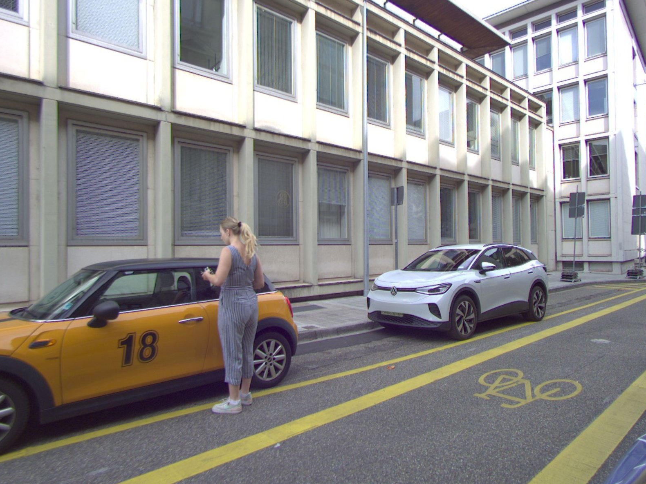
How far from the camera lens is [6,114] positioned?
269 inches

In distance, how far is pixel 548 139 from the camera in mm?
22110

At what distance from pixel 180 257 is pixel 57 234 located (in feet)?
13.6

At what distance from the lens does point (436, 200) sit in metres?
14.6

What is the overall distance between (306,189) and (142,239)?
4367 millimetres

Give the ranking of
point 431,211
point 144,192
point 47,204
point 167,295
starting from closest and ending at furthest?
point 167,295 < point 47,204 < point 144,192 < point 431,211

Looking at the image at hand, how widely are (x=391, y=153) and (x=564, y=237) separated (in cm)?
1508

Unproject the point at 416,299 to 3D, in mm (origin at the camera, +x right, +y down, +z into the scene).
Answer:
(1543, 923, 6747)

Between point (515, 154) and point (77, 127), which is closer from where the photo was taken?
point (77, 127)

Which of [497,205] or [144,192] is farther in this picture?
[497,205]

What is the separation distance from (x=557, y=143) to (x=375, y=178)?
1593cm

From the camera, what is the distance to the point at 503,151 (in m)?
18.8

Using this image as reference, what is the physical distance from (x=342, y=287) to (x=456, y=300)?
16.2 ft

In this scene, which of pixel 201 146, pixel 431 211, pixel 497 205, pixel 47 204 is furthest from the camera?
pixel 497 205

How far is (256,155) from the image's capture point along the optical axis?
9.97m

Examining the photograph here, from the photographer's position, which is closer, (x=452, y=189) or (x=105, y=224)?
(x=105, y=224)

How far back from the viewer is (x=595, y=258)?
71.5 feet

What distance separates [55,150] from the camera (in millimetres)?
7015

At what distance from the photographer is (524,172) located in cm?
1979

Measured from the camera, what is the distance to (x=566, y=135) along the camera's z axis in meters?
22.9

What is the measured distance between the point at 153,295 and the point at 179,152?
487 centimetres

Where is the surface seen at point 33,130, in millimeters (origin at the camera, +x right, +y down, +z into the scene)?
(-5059, -1884, 7097)

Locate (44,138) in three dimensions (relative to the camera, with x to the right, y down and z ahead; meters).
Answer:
(-4.74, -1.69, 6.90)
